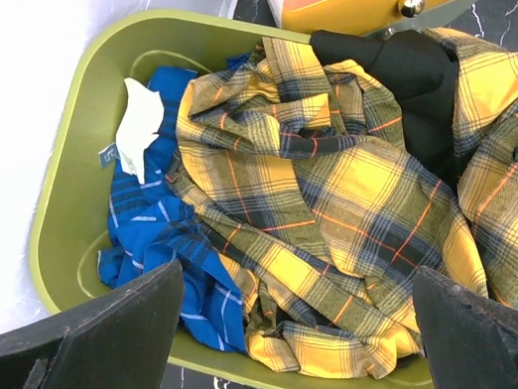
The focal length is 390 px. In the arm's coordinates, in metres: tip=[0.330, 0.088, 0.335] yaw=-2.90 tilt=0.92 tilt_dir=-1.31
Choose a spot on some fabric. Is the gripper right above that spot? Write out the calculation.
Fabric: pixel (322, 214)
Where the gripper would land: (305, 249)
Error right in the image ≈ 0.016 m
Error up in the image ≈ 0.034 m
Image right, in the arm's axes = (cos(yaw), sin(yaw)) = (cos(-2.90), sin(-2.90)) = (-0.971, -0.239)
Image up, in the arm's axes = (-sin(yaw), cos(yaw)) = (0.239, -0.971)
Move = error right × image right + error up × image up = 0.016 × (-0.971, -0.239) + 0.034 × (0.239, -0.971) = (-0.007, -0.037) m
Goal = tip + move = (0.330, 0.088) + (-0.007, -0.037) = (0.323, 0.051) m
Distance to move = √((-0.007)² + (-0.037)²) = 0.038 m
Lined up (within 0.02 m)? 0.038 ≥ 0.02, so no
